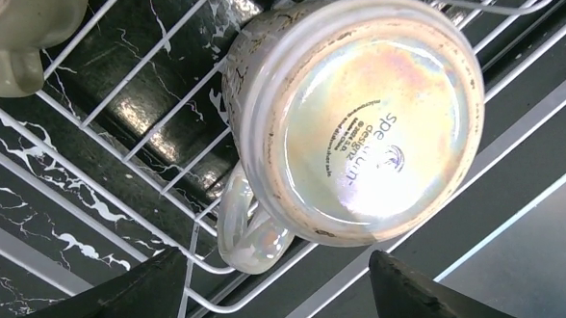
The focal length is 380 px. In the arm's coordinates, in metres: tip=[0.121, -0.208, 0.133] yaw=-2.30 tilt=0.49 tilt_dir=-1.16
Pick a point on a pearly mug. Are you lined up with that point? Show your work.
Pearly mug: pixel (360, 122)
Where the gripper would land: (277, 245)
Error right in the image ≈ 0.023 m
Error up in the image ≈ 0.054 m
Image right, in the arm's axes = (cos(yaw), sin(yaw)) = (cos(-2.30), sin(-2.30)) = (-0.666, -0.746)
Image up, in the arm's axes = (-sin(yaw), cos(yaw)) = (0.746, -0.666)
Move = error right · image right + error up · image up = 0.023 · (-0.666, -0.746) + 0.054 · (0.746, -0.666) = (0.025, -0.053) m
Target = tip + move = (0.121, -0.208) + (0.025, -0.053) = (0.146, -0.261) m
Length of the move = √(0.025² + (-0.053)²) = 0.059 m
Lined up (within 0.02 m)? 0.059 ≥ 0.02, so no
